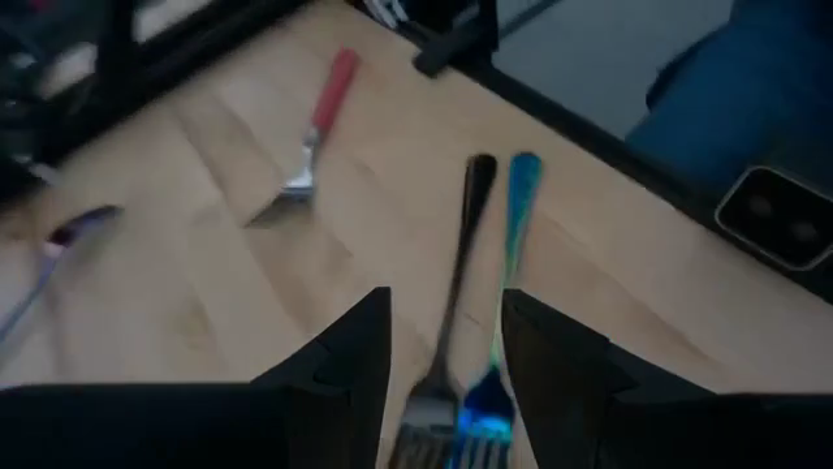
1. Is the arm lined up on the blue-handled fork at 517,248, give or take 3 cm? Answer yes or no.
No
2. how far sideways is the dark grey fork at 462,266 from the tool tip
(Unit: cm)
Right 1.4 cm
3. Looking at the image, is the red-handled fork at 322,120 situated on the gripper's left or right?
Left
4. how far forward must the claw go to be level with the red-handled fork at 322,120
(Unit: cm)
About 22.7 cm
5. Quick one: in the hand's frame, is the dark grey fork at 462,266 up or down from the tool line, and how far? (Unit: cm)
Down 4.0 cm
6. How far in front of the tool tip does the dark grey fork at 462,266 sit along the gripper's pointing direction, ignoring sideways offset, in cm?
About 12.0 cm
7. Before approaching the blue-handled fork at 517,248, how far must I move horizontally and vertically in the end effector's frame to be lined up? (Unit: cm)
Right 4.4 cm / down 3.0 cm
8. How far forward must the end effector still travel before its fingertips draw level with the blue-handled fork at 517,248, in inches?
About 4.8 in
